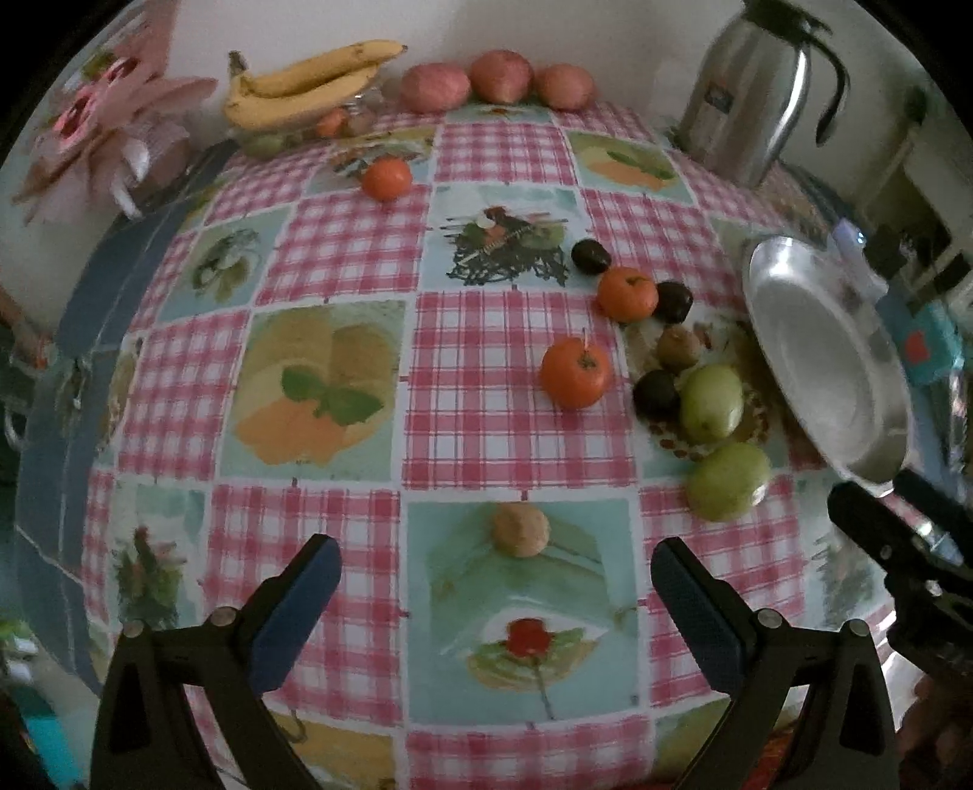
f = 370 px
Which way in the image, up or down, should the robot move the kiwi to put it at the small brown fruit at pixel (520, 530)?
down
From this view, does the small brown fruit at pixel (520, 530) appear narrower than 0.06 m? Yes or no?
yes
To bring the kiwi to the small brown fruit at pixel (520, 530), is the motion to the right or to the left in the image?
left
